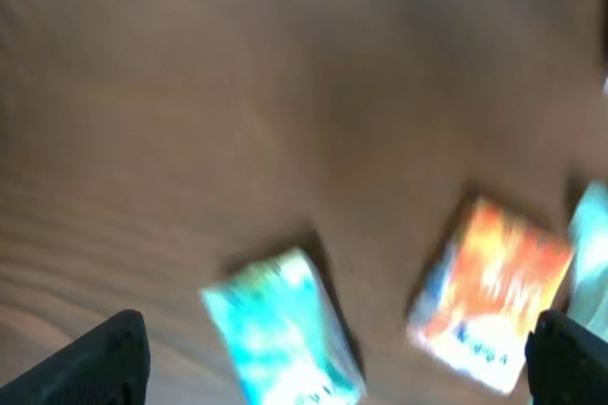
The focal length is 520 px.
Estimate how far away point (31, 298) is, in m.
0.263
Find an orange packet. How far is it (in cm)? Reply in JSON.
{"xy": [492, 287], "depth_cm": 24.3}
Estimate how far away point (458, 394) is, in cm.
26.2
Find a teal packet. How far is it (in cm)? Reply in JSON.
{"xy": [271, 309], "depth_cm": 23.6}
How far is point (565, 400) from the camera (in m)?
0.075
